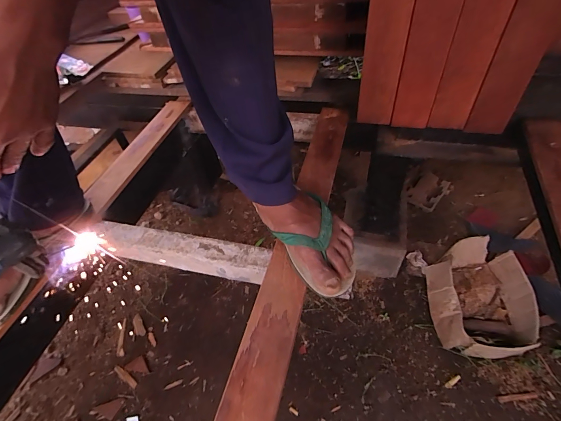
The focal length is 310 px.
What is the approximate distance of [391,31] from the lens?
1.599ft

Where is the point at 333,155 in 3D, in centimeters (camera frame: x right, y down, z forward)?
(10.5, -10.8, 61.5)

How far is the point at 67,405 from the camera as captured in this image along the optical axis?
98.7 cm

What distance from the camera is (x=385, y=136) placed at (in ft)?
2.411

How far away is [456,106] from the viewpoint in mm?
534

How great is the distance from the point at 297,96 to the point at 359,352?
2.665 feet

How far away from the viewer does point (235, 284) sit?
1250 millimetres

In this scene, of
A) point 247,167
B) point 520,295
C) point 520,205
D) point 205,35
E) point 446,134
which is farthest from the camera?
point 520,205

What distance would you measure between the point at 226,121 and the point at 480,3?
38.7cm

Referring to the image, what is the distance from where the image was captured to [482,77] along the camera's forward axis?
1.637 feet

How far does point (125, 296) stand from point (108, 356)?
0.242m

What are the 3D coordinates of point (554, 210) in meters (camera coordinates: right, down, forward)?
(0.406, 0.000, 0.463)

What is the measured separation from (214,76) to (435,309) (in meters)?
0.988

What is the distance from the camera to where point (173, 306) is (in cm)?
122.0

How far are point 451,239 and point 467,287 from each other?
21.6cm

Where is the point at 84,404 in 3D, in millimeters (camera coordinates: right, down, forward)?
(-622, 615, 988)

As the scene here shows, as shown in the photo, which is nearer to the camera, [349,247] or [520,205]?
[349,247]

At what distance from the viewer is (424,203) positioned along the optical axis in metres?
1.351

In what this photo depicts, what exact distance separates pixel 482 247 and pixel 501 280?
0.390ft

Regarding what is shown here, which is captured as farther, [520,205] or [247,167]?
[520,205]

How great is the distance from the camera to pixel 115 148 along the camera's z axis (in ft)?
3.407

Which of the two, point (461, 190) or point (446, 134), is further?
point (461, 190)

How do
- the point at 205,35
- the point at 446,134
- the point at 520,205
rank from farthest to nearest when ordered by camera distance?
the point at 520,205 > the point at 446,134 > the point at 205,35
